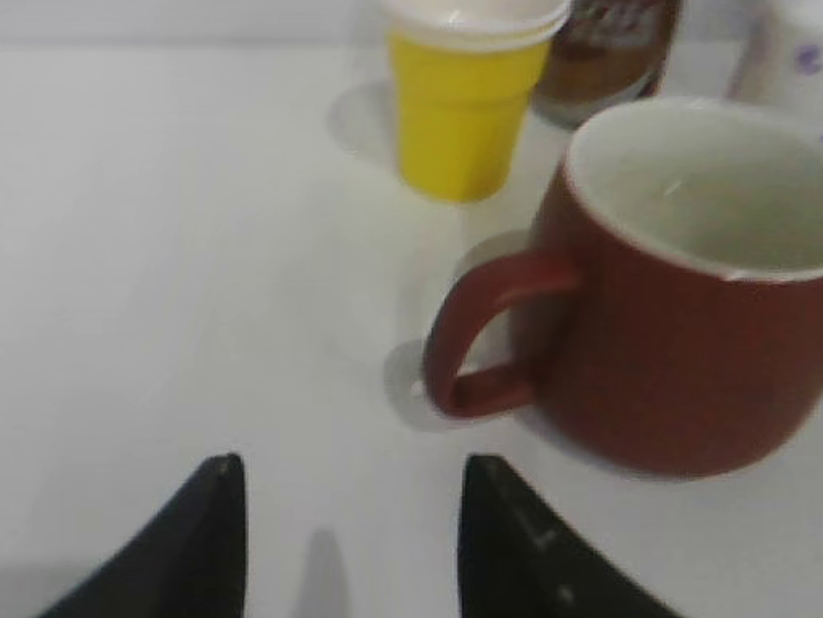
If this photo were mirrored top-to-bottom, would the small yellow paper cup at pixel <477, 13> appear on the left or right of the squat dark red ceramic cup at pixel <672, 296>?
Left
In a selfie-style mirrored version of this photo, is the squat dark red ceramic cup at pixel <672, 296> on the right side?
No
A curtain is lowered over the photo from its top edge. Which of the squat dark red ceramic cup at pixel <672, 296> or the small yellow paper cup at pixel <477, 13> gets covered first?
The small yellow paper cup
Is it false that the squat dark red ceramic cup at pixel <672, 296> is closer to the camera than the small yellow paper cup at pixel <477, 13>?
No
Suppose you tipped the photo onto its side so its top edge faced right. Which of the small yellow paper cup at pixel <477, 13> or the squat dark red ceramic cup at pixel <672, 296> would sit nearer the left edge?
The squat dark red ceramic cup
